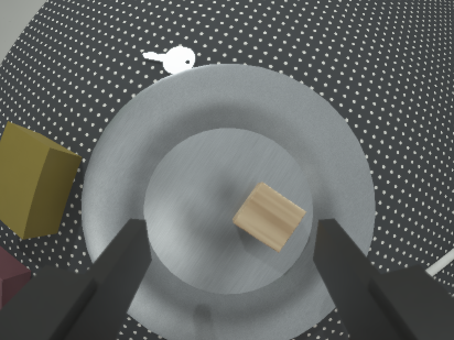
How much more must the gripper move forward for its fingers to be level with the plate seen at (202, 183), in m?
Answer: 0.070
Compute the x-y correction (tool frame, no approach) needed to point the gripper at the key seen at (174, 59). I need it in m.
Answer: left 0.045 and up 0.091
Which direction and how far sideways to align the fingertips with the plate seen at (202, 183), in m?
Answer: left 0.020
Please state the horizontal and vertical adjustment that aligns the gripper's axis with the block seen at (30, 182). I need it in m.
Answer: left 0.131 and up 0.011
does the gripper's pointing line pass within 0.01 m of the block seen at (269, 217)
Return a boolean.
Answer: False
